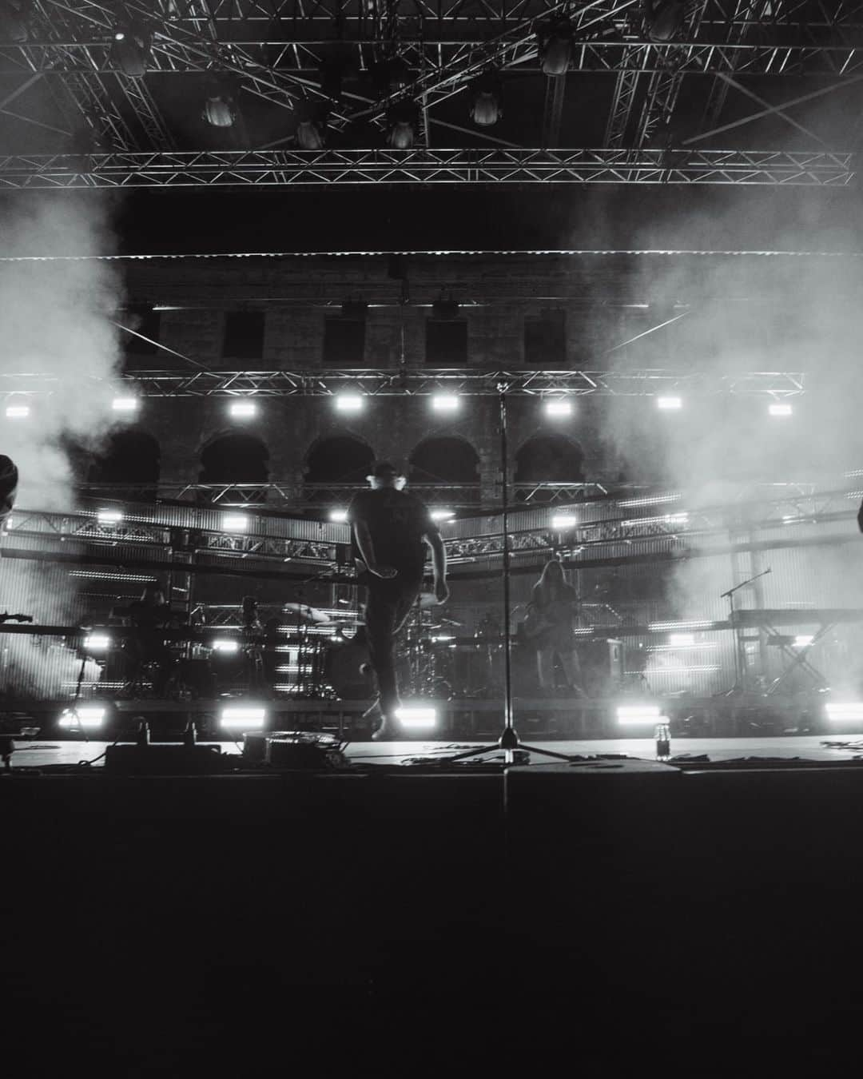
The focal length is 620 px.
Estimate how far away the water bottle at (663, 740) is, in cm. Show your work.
Edges: (662, 723), (663, 761)
True size ≈ 19.3 cm
Size in the image = √((663 - 662)² + (761 - 723)²) = 38 px
Depth = focal length × true size / size in the image = 620 × 19.3 / 38 = 314.9 cm
